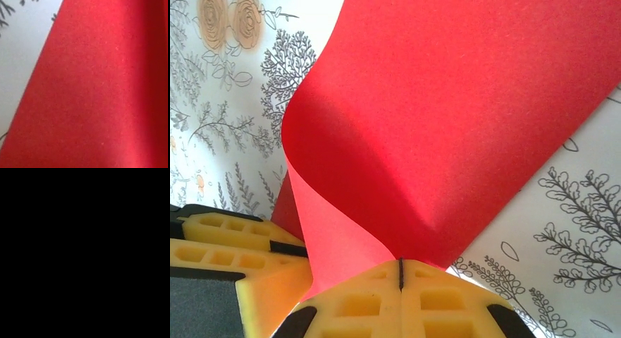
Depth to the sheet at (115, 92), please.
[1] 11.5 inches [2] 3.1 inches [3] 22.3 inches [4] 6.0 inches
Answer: 2
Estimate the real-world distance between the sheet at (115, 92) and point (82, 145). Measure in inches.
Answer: 0.6 inches
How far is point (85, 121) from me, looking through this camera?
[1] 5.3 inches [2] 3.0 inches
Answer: 2
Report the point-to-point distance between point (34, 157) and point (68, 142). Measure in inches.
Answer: 0.3 inches
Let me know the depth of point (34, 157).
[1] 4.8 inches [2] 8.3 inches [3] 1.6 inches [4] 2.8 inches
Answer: 4
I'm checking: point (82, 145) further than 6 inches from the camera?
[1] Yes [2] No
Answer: 2
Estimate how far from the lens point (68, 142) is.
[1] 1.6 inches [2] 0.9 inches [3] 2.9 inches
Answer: 3
